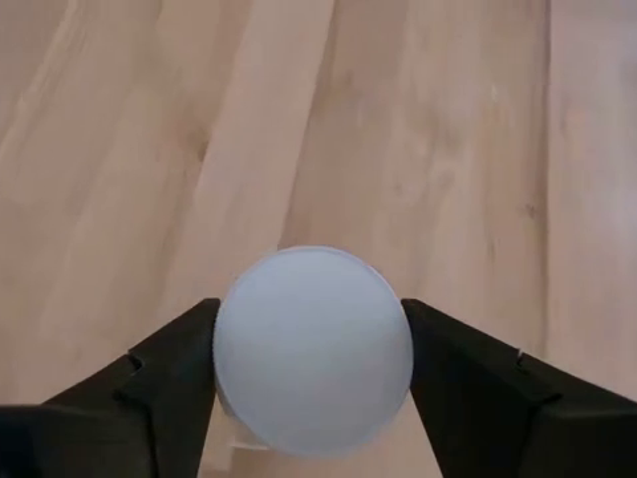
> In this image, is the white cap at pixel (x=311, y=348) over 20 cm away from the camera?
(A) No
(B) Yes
A
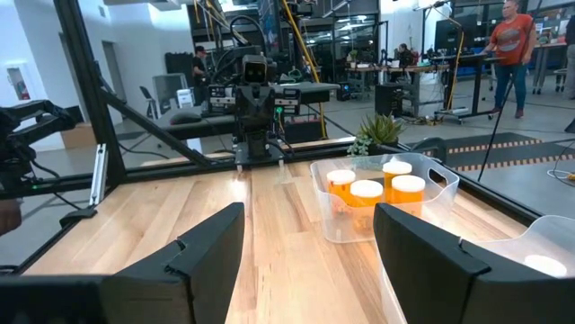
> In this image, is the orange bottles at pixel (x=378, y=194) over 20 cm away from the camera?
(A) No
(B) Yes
B
